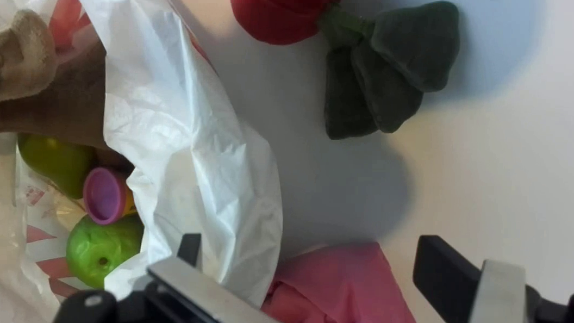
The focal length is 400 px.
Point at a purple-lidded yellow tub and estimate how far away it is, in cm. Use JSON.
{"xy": [104, 196], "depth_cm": 35.4}
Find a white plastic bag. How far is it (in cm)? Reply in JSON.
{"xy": [189, 136], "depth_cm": 21.5}
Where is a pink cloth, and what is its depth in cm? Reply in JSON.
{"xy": [347, 289], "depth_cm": 35.8}
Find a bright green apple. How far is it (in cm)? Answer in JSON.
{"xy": [103, 250], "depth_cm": 36.0}
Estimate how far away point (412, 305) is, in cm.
42.2
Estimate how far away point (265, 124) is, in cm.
36.5
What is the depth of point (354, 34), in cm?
28.7
